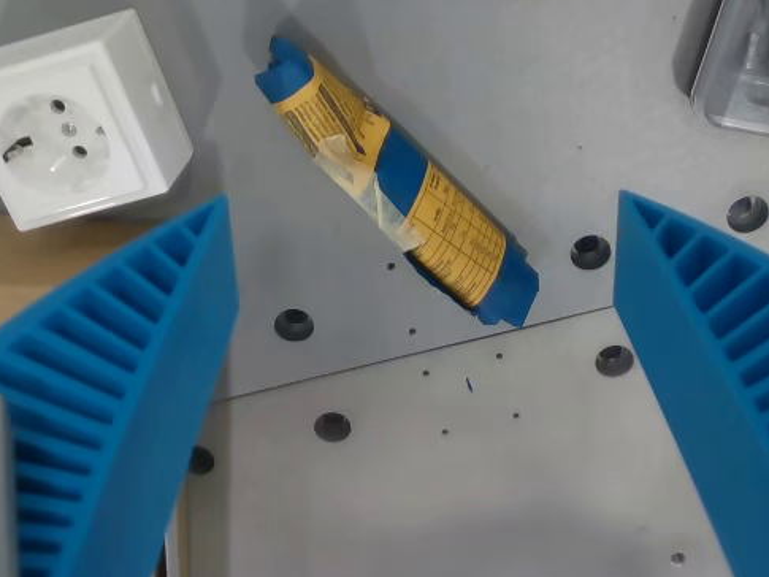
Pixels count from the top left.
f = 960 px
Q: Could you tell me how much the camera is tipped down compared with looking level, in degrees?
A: 60
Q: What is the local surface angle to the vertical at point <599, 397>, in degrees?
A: 90
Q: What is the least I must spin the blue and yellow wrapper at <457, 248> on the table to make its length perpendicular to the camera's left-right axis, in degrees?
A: 45
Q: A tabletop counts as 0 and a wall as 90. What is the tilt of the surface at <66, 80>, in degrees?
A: 10
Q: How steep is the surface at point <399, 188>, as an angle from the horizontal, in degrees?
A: 48
